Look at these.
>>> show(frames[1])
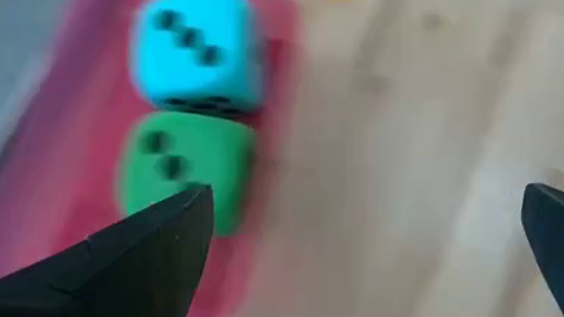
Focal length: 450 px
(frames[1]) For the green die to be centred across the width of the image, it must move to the right.
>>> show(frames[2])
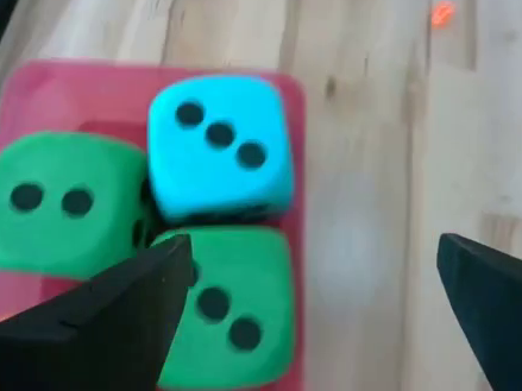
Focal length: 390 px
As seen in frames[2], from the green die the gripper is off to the right.
